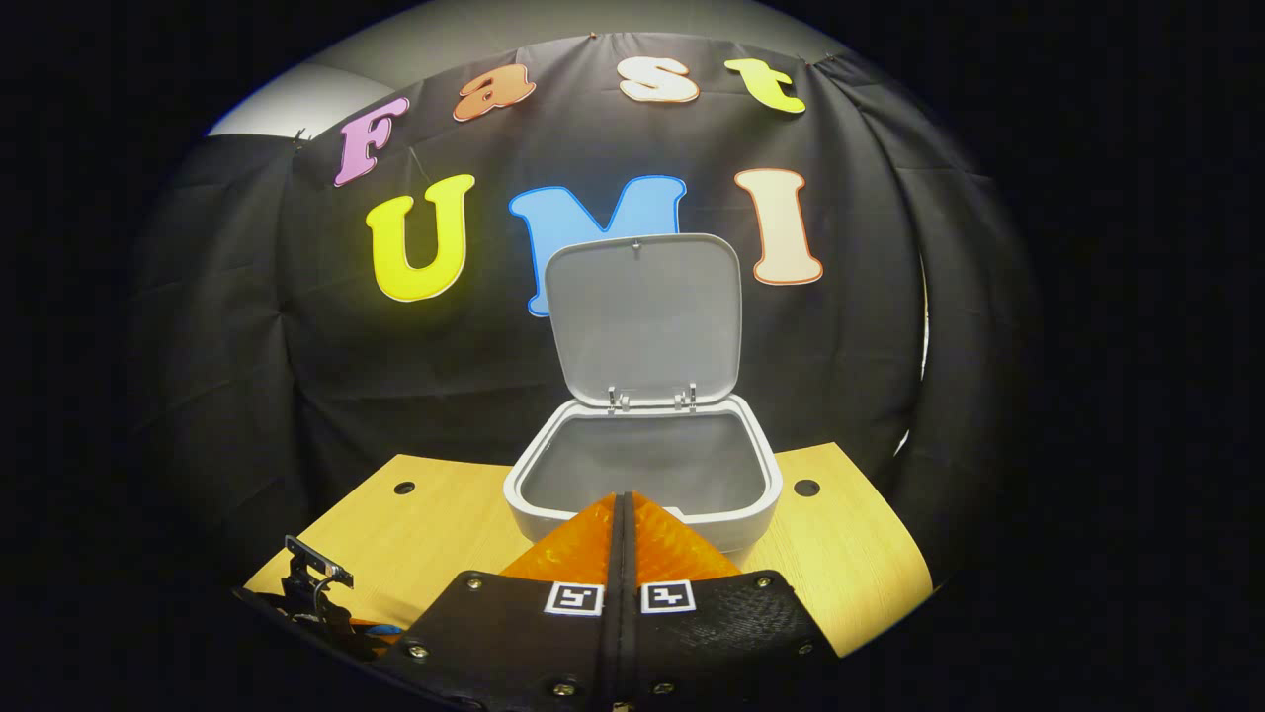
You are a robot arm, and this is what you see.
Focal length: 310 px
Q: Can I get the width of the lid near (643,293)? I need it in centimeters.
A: Looks like 20.2 cm.
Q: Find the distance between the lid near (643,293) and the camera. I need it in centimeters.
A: Depth: 31.2 cm.
